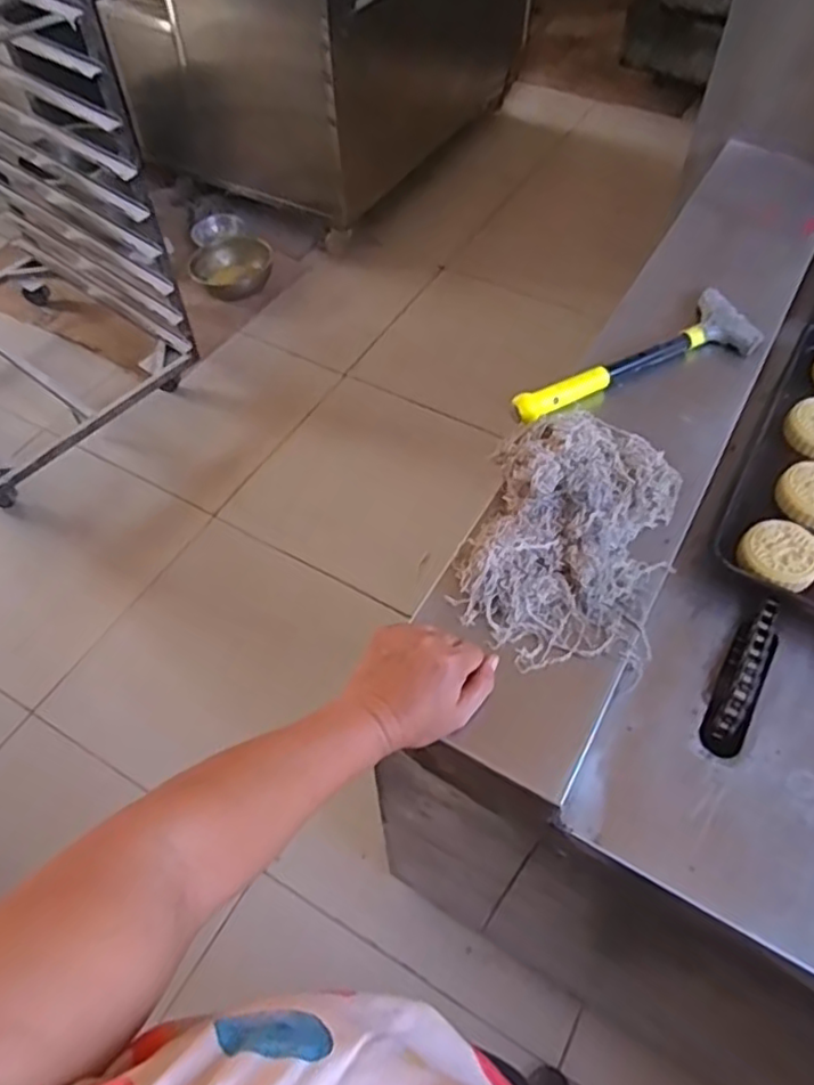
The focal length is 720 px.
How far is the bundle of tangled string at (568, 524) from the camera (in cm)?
63.5
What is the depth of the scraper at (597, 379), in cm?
77.8
